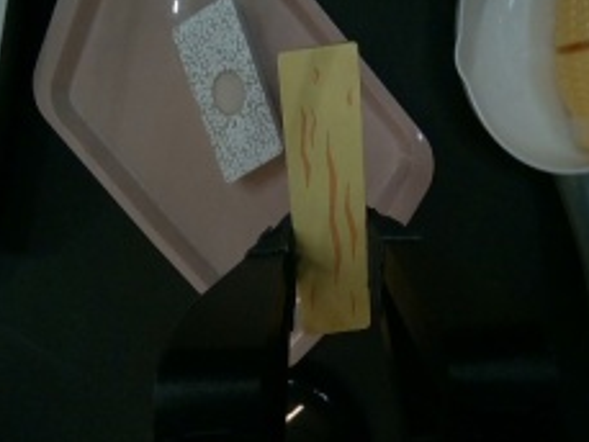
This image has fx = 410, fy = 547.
How far is the rice at pixel (232, 86) located from the egg block at pixel (327, 181)? Use mm.
111 millimeters

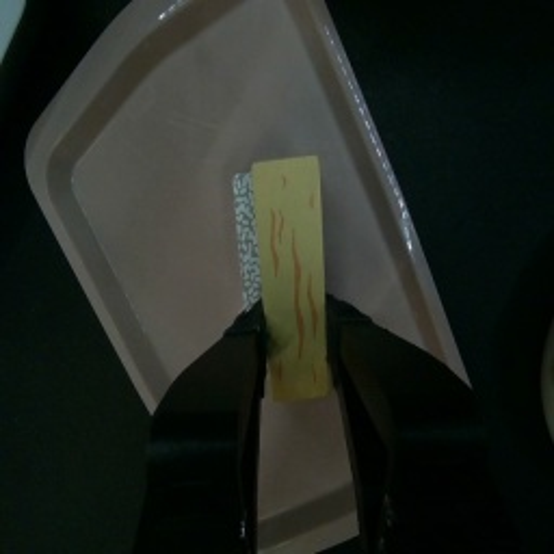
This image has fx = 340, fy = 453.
How far is the pink tray at pixel (154, 154) located from the rice at pixel (245, 236)? Use mm.
57 millimeters

